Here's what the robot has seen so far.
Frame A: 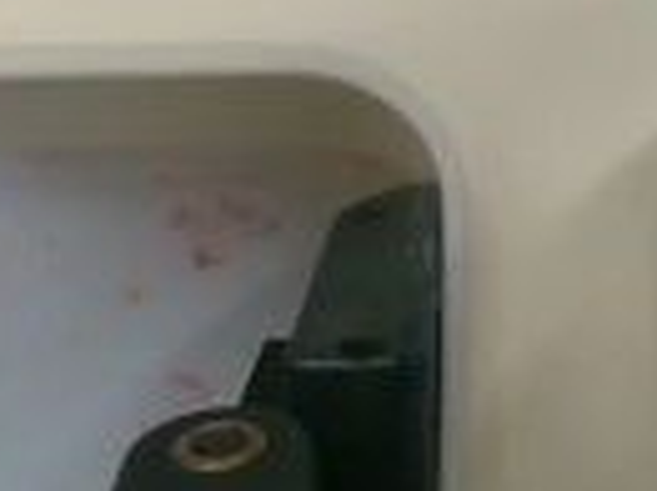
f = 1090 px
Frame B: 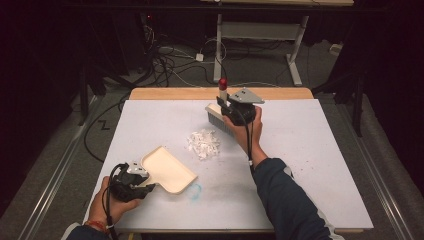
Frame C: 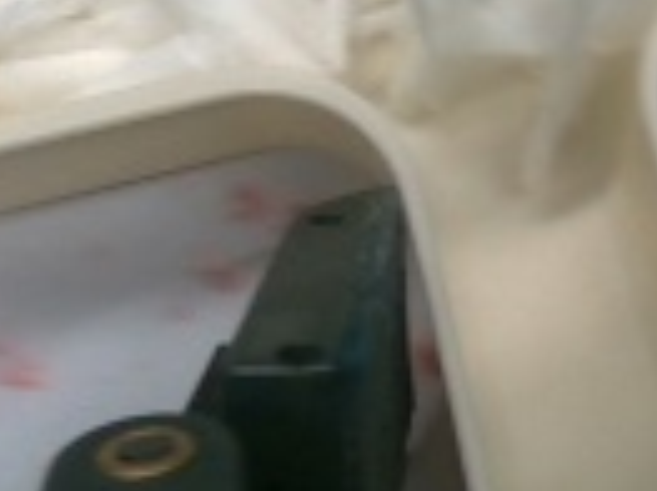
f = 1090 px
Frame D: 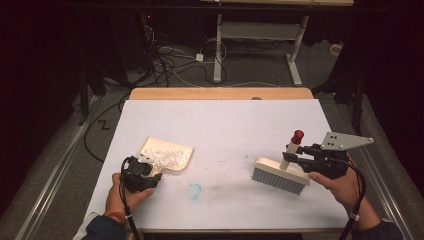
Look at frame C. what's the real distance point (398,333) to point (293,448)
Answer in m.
0.016 m
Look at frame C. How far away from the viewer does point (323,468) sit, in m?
0.073 m
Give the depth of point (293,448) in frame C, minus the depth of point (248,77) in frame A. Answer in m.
-0.024 m
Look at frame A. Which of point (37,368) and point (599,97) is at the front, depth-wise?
point (599,97)
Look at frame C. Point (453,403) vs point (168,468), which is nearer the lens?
point (168,468)
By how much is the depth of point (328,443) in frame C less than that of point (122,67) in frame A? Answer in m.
0.025 m
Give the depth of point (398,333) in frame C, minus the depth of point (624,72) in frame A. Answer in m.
-0.024 m
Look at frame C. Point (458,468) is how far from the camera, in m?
0.097 m
